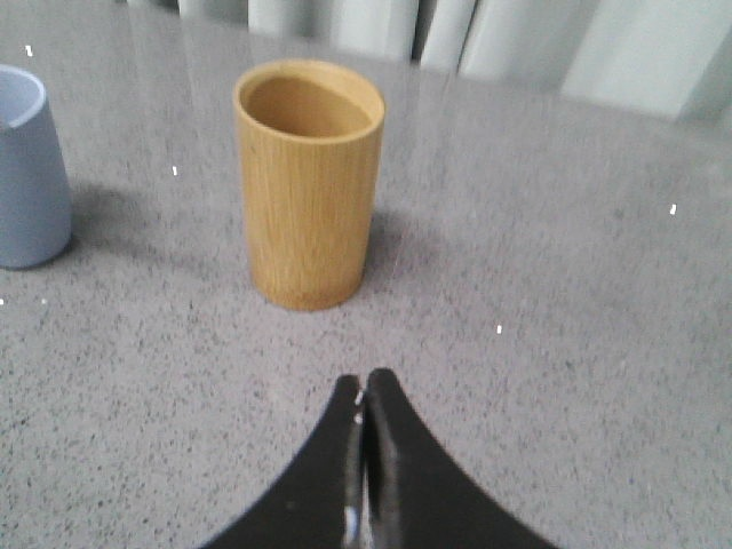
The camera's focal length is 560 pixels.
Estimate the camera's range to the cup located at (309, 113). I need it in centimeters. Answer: 34.4cm
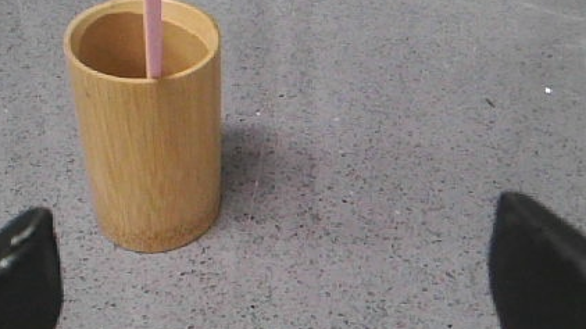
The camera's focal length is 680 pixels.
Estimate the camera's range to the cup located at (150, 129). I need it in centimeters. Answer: 34.4cm
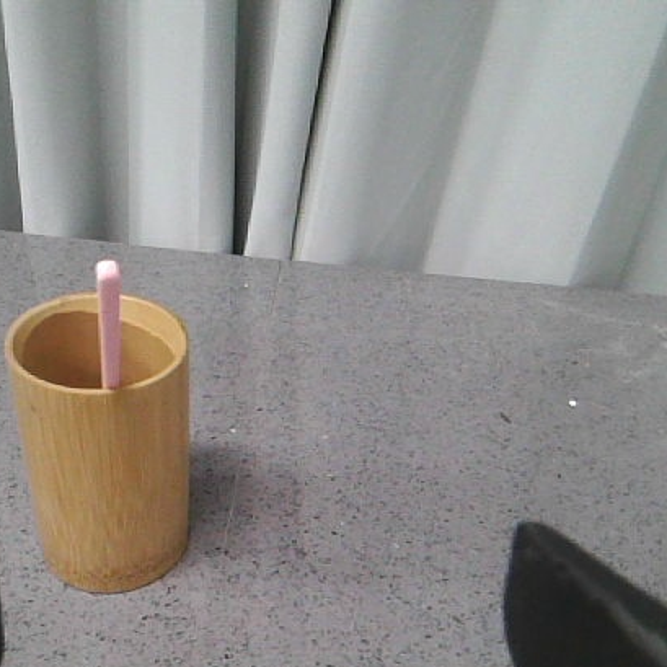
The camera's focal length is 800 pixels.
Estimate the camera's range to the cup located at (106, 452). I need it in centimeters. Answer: 34.6cm
